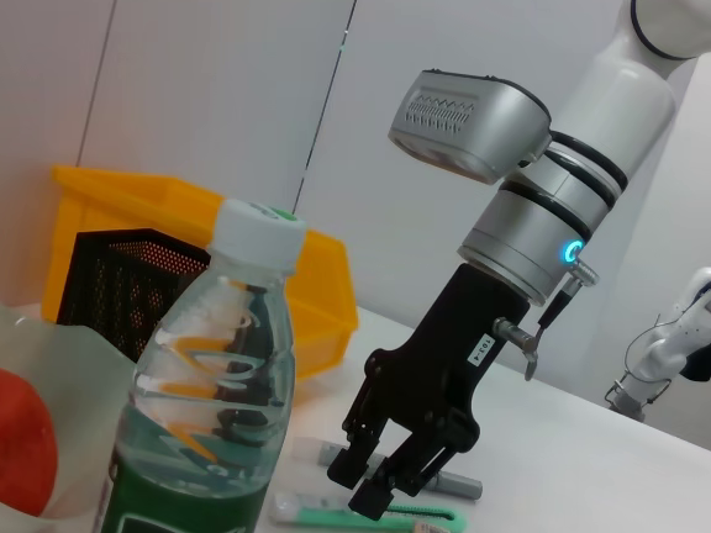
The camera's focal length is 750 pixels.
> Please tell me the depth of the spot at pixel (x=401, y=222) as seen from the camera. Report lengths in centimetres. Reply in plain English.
92.1 cm.
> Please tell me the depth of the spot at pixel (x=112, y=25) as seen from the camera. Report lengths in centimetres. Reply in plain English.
58.0 cm.
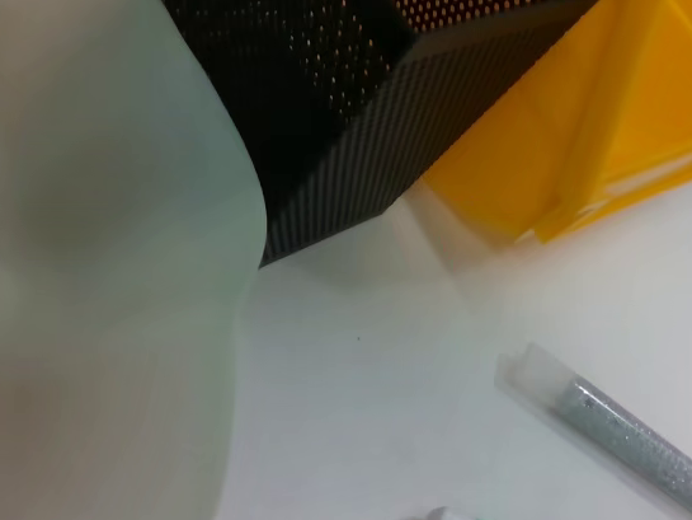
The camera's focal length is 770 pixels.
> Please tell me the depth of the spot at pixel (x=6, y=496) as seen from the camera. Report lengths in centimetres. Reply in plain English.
17.0 cm.
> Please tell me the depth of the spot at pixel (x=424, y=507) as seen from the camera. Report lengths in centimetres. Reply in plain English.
22.4 cm.
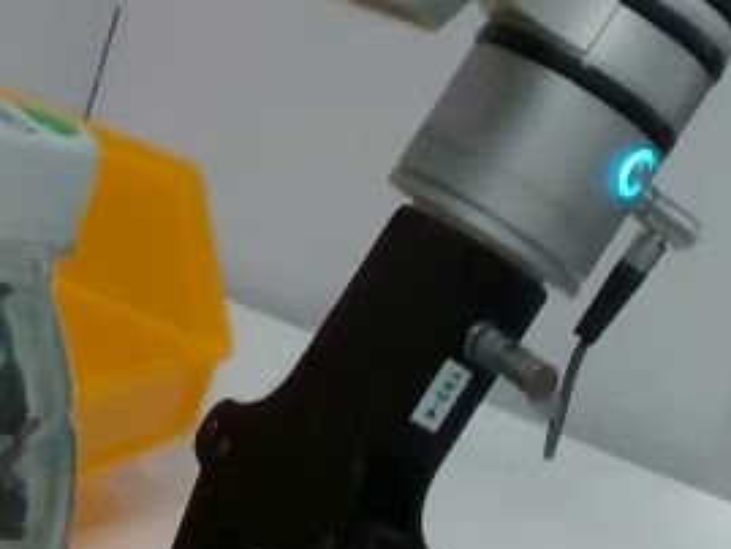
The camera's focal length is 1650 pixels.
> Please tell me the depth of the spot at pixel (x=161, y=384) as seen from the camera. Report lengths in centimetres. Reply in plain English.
56.7 cm.
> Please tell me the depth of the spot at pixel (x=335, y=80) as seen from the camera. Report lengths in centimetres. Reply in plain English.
92.0 cm.
